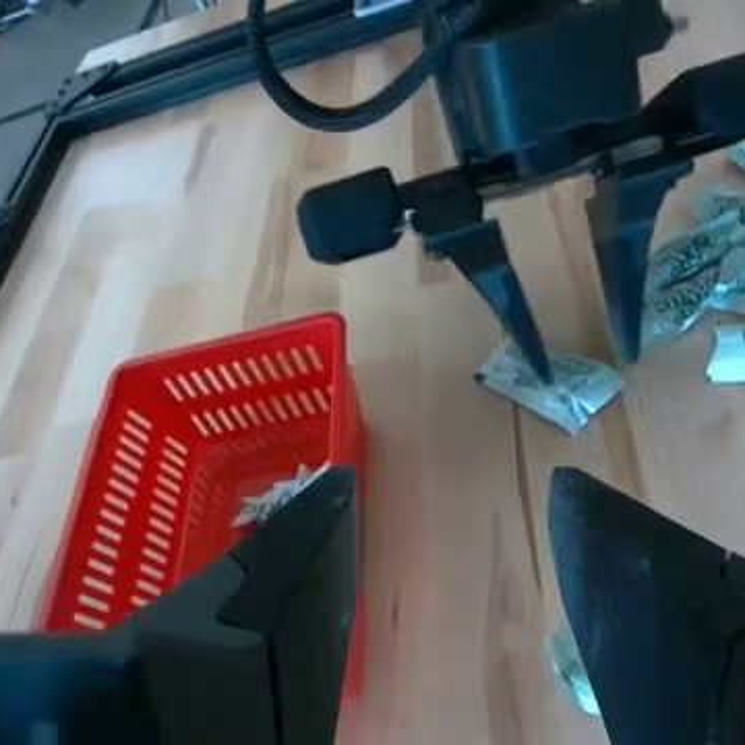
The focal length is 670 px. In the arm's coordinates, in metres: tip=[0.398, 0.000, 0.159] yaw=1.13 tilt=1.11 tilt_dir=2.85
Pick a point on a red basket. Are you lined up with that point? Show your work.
Red basket: pixel (230, 410)
Where the gripper would land if lowered straight down: (562, 737)
Offset right in the picture ≈ -0.128 m
Offset up in the picture ≈ 0.143 m
Picture right, in the arm's axes = (cos(yaw), sin(yaw)) = (cos(1.13), sin(1.13)) = (0.427, 0.904)
Picture up, in the arm's axes = (-sin(yaw), cos(yaw)) = (-0.904, 0.427)
Move = offset right × picture right + offset up × picture up = -0.128 × (0.427, 0.904) + 0.143 × (-0.904, 0.427) = (-0.184, -0.055) m
Target = tip + move = (0.398, 0.000) + (-0.184, -0.055) = (0.214, -0.055) m
Distance to move = √((-0.184)² + (-0.055)²) = 0.192 m
Lined up (within 0.02 m)? 0.192 ≥ 0.02, so no
